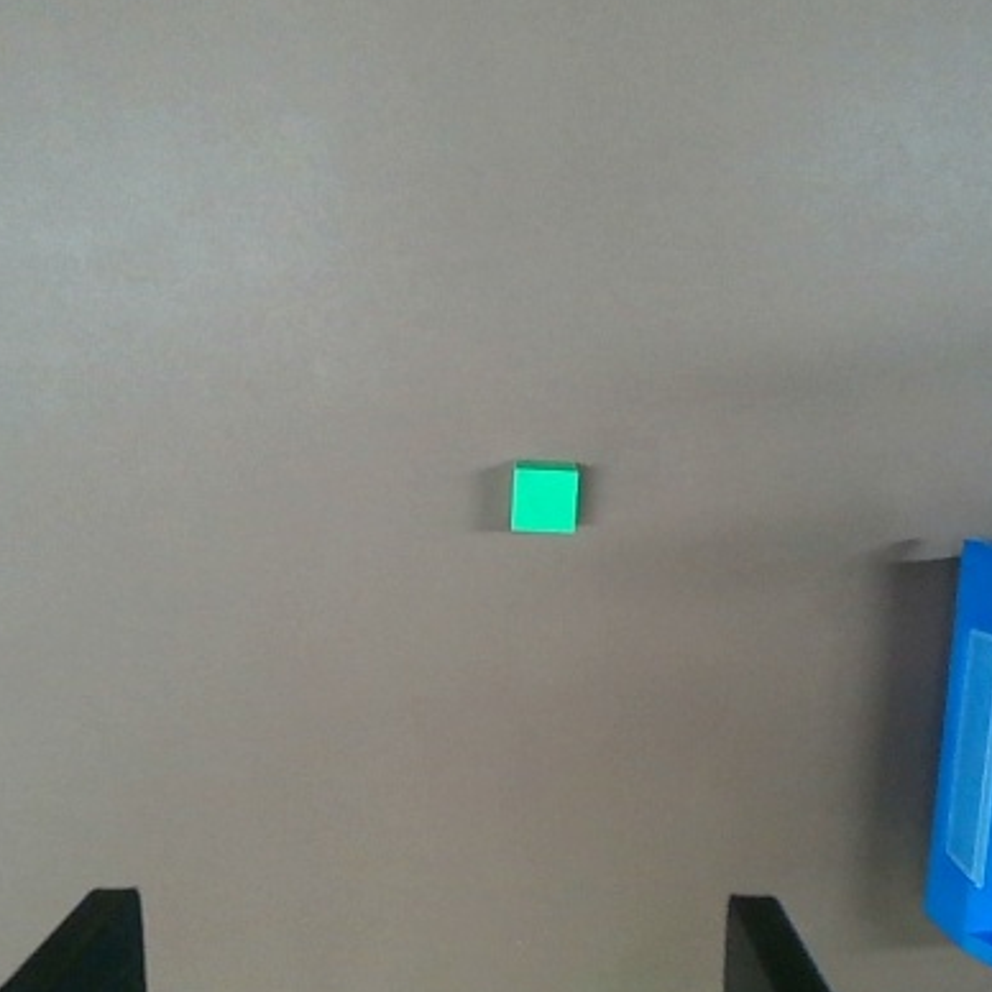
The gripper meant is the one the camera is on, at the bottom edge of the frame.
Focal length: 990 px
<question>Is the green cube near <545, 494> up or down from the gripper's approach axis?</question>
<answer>up</answer>
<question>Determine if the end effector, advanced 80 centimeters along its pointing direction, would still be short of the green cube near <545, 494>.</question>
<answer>no</answer>
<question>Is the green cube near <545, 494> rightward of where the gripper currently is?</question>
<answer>yes</answer>
